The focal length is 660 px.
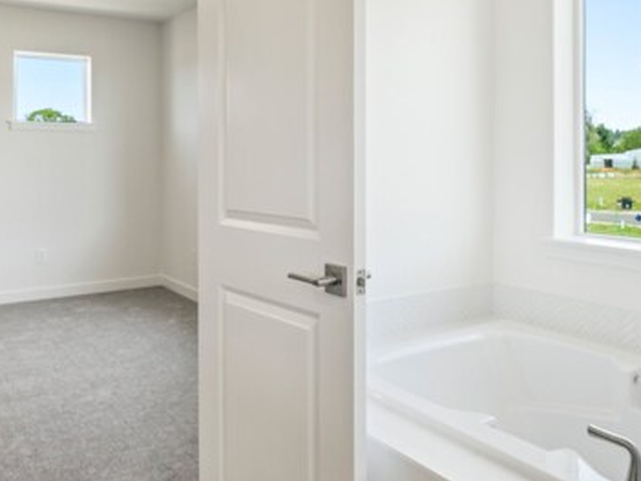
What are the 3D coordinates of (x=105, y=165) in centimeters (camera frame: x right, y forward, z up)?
(-193, 617, 69)

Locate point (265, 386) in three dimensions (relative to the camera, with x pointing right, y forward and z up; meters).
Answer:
(-0.14, 1.91, -0.39)

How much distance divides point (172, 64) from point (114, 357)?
2.86 m

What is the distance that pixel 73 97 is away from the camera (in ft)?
19.7

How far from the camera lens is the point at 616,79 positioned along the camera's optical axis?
8.10 feet

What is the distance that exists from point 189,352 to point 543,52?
2981 millimetres

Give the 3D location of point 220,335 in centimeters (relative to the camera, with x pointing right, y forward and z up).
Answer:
(-30, 210, -28)

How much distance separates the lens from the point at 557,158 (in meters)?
2.57

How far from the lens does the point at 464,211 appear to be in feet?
9.05

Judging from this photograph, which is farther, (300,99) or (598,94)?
(598,94)

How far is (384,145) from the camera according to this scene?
8.22ft

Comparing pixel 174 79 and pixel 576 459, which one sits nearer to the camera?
pixel 576 459

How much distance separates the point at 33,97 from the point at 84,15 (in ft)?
2.77

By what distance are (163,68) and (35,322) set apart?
2.51m

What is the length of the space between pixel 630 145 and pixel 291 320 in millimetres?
1546

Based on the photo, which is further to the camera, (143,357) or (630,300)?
(143,357)

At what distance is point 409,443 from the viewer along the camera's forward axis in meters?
1.74

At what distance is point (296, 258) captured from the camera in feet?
5.70

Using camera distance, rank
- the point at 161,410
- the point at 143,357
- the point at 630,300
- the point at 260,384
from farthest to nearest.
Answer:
the point at 143,357, the point at 161,410, the point at 630,300, the point at 260,384

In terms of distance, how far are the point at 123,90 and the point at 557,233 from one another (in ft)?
15.4

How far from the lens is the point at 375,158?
98.2 inches

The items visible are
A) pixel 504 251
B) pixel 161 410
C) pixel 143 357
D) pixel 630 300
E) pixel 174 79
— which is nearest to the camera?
pixel 630 300

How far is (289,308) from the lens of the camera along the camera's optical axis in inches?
70.6
